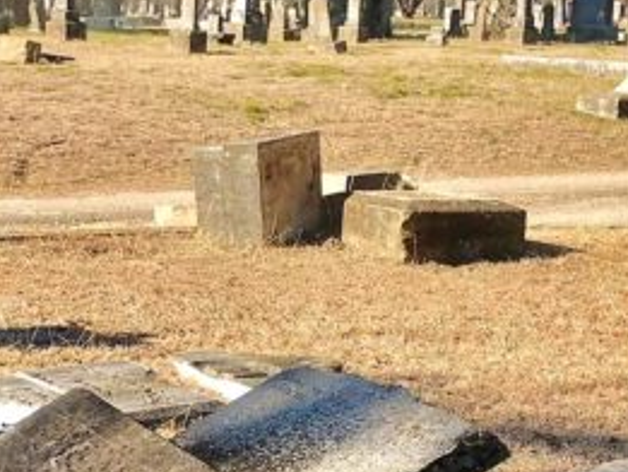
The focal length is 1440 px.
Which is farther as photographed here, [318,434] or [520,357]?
[520,357]

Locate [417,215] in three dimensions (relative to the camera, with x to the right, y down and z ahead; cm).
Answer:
(67, -13, 947)

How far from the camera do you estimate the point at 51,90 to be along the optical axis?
17780 mm

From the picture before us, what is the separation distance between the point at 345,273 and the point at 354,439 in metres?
5.51

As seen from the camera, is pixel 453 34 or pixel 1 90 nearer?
pixel 1 90

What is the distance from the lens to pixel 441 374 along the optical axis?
6602mm

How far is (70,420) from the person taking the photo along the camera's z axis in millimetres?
3579

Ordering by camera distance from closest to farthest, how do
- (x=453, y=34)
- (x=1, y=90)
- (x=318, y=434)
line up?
(x=318, y=434), (x=1, y=90), (x=453, y=34)

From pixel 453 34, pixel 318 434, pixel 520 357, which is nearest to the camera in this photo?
pixel 318 434

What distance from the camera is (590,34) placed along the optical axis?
142 feet

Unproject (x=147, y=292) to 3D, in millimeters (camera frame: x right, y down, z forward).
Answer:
(-981, 334, 8429)

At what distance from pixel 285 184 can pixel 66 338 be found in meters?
3.29

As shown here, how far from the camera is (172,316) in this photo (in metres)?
7.77

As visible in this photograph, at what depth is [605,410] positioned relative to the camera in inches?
238

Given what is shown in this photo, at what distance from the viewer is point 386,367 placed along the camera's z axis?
6741 mm

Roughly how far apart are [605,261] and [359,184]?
75.1 inches

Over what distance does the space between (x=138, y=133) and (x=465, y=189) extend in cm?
380

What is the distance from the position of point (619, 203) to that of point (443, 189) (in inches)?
61.0

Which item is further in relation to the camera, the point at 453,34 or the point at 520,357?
the point at 453,34

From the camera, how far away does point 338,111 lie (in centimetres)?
1771

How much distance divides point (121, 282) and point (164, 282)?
264 mm

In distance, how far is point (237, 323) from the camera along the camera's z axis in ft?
25.0

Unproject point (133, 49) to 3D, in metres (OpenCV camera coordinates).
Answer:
(-3.49, -3.58, 27.77)
